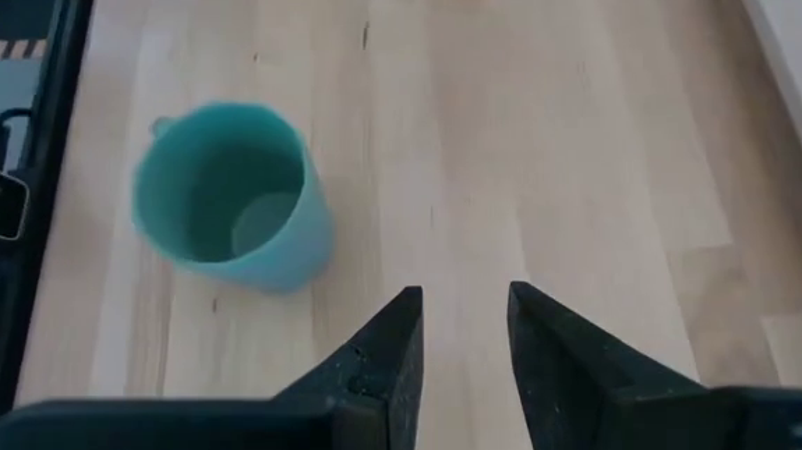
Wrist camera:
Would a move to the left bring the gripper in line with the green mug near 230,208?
yes
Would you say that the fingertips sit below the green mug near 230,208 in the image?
Yes.
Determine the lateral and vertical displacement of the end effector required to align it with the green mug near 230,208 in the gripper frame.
The alignment correction needed for the green mug near 230,208 in the tool frame is 0.134m to the left and 0.030m down.
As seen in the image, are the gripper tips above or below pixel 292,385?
The gripper tips appear above pixel 292,385 in the image.
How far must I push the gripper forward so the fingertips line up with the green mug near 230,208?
Along the gripper's pointing direction, the green mug near 230,208 lies ahead of the fingertips by 0.185m.
